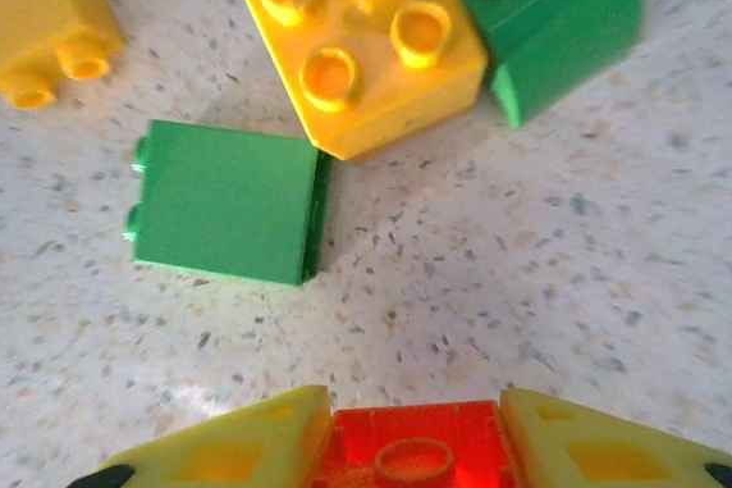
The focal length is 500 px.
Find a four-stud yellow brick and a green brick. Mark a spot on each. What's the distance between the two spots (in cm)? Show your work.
Four-stud yellow brick: pixel (358, 10), depth ≈ 7.9 cm
Green brick: pixel (233, 201), depth ≈ 10.7 cm
Gap in the image plane ≈ 4.1 cm
Depth gap = 10.7 − 7.9 = 2.8 cm
Distance = √(gap in the image plane² + depth gap²) = √(4.1² + 2.8²) = 5.0 cm
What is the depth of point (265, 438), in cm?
7.1
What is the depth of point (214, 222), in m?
0.108
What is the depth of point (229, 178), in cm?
10.7
